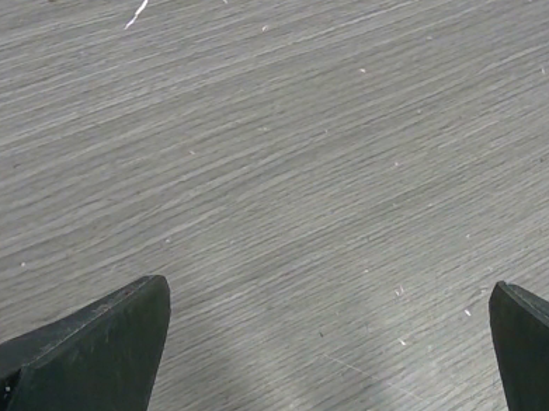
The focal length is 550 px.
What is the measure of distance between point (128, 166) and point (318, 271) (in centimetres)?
9.7

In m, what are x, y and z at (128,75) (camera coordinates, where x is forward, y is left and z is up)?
(0.269, 0.068, 0.061)

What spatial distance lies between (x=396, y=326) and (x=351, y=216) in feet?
0.177

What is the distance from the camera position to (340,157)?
0.264 metres

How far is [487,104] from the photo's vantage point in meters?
0.280

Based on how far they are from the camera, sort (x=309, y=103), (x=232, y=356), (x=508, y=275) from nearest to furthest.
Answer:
(x=232, y=356), (x=508, y=275), (x=309, y=103)

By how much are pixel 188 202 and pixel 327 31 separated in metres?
0.116

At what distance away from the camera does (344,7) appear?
293 millimetres

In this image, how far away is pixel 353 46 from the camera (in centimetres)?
28.5

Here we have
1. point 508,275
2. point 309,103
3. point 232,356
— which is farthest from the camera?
point 309,103

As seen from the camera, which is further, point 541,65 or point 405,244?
point 541,65

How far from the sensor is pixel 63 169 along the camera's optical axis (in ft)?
0.825

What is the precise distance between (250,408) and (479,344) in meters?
0.105

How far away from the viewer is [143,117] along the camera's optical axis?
26.3cm

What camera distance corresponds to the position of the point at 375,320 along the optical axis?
0.239 m

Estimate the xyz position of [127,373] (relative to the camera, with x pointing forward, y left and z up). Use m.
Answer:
(0.122, 0.032, -0.037)

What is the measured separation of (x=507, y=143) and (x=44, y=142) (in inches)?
8.71

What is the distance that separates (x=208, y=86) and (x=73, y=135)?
6.5cm

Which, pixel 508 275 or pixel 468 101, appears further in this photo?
pixel 468 101

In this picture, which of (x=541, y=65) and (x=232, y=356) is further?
(x=541, y=65)

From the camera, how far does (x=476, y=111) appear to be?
0.278m

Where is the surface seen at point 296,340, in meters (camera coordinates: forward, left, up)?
(0.234, -0.010, -0.058)

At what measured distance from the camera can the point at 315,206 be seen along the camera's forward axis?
25.5 cm
